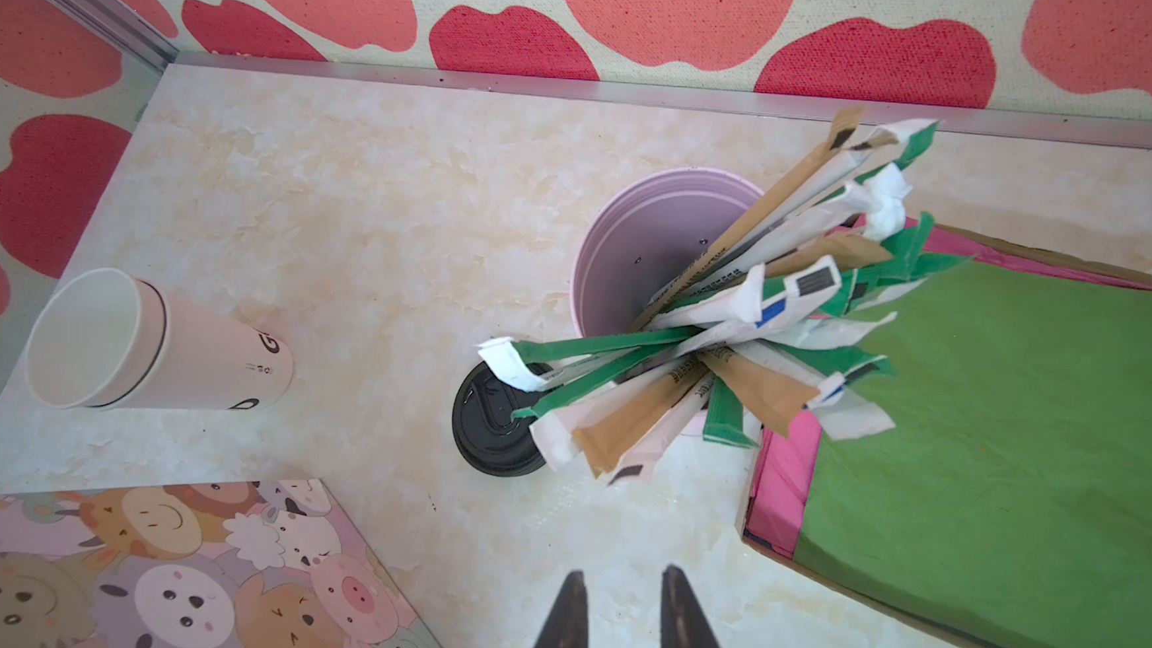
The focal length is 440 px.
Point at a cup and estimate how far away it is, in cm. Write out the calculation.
Location: (129, 346)
Endpoints: (158, 407), (159, 289)
Size in pixels = √((159 - 158)² + (407 - 289)²) = 118 px
Real size ≈ 7.7 cm
Depth = focal length · real size / size in pixels = 440 · 7.7 / 118 = 28.7 cm
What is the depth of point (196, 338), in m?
0.316
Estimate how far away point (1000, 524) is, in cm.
23.9
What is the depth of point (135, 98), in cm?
54.6
